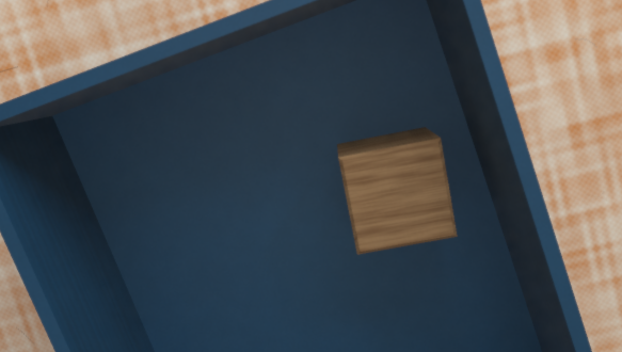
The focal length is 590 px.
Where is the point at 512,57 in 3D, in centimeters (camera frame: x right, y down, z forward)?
(7.2, -4.3, 21.1)

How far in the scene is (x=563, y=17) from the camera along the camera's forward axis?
20.8 cm

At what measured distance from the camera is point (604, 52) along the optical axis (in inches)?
8.25

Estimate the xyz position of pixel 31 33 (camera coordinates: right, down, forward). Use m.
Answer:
(-0.102, -0.052, 0.214)

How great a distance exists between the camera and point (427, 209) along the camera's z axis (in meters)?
0.186

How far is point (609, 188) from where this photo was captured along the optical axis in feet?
0.718

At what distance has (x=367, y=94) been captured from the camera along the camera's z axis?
21.2cm

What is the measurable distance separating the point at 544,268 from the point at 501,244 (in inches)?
1.81

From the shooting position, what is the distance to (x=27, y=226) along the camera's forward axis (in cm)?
17.9

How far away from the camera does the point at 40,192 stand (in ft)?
0.629

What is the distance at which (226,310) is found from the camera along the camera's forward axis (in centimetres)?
23.0
